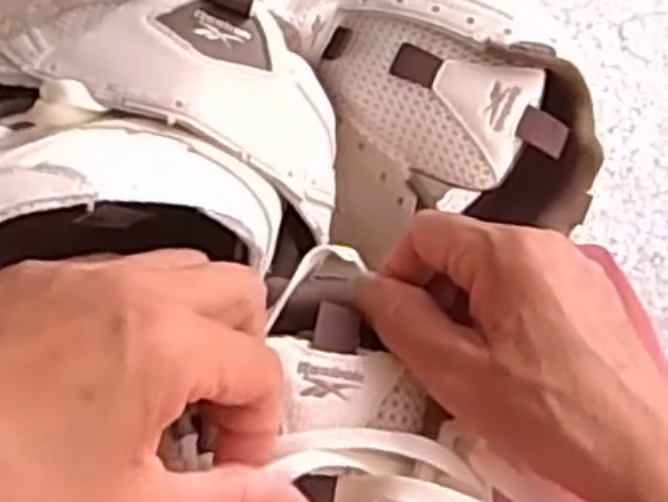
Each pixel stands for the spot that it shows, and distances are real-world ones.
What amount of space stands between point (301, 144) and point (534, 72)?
11.0 cm

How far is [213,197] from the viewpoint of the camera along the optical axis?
1.041 feet

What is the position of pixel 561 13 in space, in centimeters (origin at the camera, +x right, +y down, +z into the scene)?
(28.8, -29.9, 112.8)

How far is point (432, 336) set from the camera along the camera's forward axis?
1.011 feet

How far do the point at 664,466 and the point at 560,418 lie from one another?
33 millimetres

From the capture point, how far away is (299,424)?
31.8 cm

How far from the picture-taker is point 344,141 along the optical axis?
1.327 ft

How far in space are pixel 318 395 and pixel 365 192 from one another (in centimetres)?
11.2

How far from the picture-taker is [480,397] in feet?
0.979

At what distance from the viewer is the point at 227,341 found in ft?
0.892

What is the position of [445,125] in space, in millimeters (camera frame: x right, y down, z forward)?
(46, -52, 380)

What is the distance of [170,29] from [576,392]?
0.193 meters

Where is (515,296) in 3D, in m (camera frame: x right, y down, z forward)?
(0.058, 0.014, 0.298)

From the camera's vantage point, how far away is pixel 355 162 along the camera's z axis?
40.5 cm

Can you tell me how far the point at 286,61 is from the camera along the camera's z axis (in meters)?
0.360

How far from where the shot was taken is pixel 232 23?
355 millimetres
